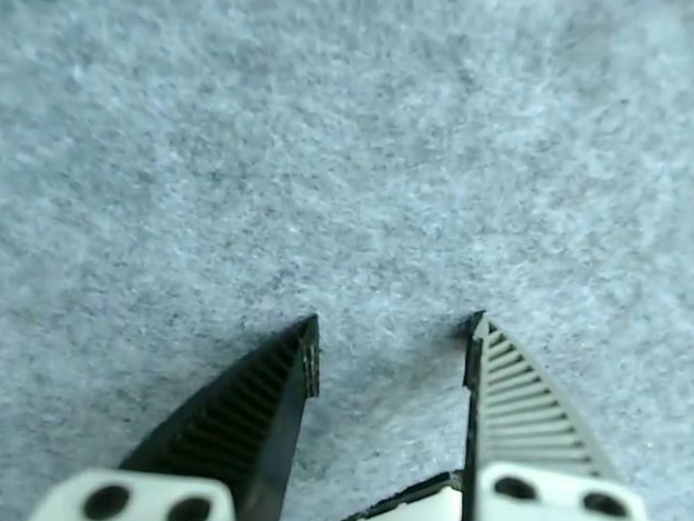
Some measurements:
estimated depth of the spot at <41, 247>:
5.1 inches
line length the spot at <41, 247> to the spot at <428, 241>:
3.9 inches
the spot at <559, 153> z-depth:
4.7 inches
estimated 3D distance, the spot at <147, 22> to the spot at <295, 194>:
1.9 inches
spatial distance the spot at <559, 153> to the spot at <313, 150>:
2.3 inches
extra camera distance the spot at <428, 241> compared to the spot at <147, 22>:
1.2 inches
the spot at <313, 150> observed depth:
4.6 inches
